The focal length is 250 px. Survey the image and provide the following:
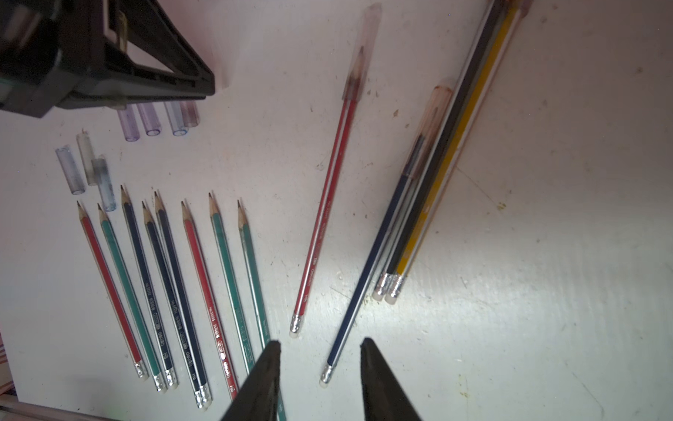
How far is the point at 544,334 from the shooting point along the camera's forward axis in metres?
0.142

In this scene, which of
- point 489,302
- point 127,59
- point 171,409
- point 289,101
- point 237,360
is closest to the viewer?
point 127,59

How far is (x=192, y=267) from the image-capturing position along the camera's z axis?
8.33 inches

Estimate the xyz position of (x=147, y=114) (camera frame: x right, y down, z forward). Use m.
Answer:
(-0.165, -0.078, 0.208)

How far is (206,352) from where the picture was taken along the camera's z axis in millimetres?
216

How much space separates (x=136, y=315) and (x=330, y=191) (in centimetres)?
23.1

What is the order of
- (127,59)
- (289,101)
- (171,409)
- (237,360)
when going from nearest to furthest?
1. (127,59)
2. (289,101)
3. (237,360)
4. (171,409)

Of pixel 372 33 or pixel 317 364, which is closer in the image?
pixel 372 33

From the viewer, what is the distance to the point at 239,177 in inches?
7.41

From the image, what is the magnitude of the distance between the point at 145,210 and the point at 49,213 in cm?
16.6

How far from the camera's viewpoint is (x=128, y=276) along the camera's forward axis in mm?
238

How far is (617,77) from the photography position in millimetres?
124

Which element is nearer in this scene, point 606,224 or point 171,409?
point 606,224

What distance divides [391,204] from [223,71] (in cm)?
15.5

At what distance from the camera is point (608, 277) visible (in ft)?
0.433

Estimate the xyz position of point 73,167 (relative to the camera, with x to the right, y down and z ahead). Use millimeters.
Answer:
(-275, -41, 244)

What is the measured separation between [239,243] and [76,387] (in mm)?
315

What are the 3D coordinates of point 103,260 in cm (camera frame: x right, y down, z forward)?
(-24.3, 4.9, 24.5)

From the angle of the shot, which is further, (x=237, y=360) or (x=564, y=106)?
(x=237, y=360)

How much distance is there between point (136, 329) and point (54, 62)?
24.6 cm

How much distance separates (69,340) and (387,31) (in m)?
0.449

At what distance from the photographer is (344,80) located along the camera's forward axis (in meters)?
0.160

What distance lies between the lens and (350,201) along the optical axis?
0.544 ft
